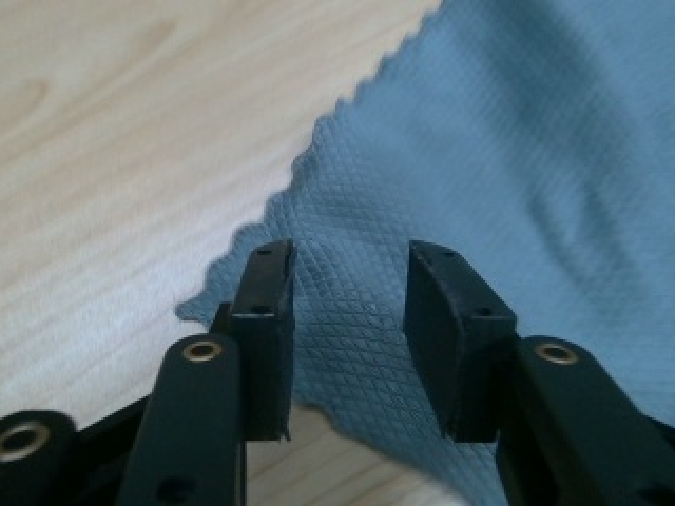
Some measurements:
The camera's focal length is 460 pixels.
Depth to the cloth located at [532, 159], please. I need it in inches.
about 5.7 inches
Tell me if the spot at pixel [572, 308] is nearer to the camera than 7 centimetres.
no
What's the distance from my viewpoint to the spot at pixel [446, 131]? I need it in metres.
about 0.146 metres
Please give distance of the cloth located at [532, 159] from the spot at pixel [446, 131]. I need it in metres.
about 0.028 metres
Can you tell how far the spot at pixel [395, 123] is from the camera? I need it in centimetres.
about 14.5 centimetres
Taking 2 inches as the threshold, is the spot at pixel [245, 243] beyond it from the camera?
yes
